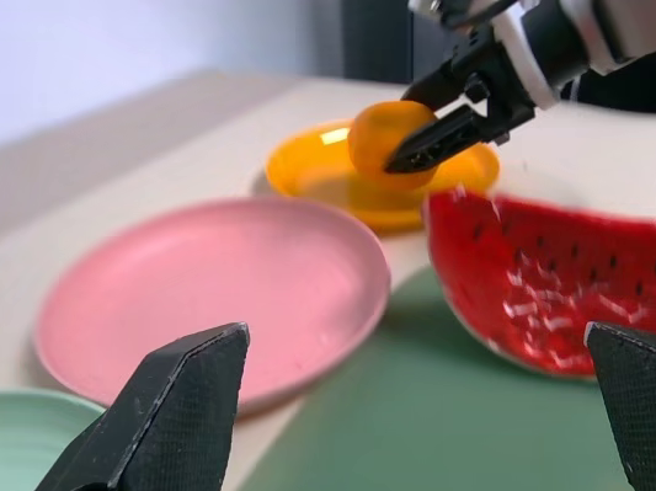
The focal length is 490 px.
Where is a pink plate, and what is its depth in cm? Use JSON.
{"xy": [293, 270], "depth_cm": 32.0}
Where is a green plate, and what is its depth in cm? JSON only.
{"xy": [27, 425], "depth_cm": 21.5}
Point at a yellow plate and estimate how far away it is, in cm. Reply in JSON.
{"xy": [309, 166], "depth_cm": 44.3}
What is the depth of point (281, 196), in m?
0.36
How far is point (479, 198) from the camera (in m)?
0.23
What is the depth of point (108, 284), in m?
0.30
